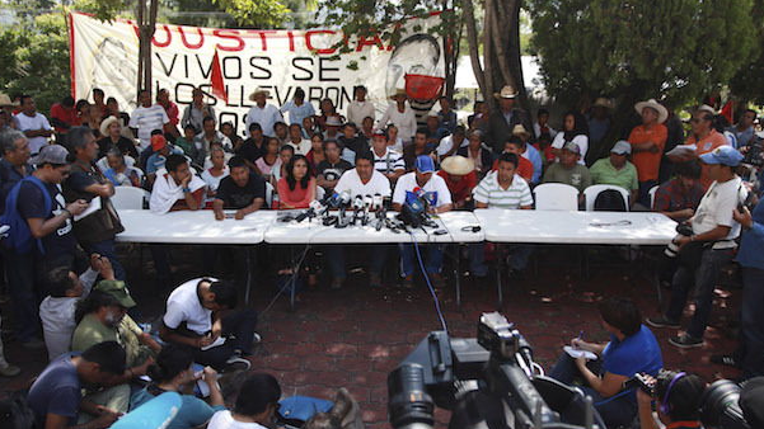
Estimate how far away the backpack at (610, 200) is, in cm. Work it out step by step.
Opposite edges: (594, 201), (627, 201)
Real size ≈ 38.7 cm
Apparent size = 627 - 594 = 33 px
Focal length ≈ 580 px
Depth = focal length · real size / apparent size = 580 · 38.7 / 33 = 680.2 cm
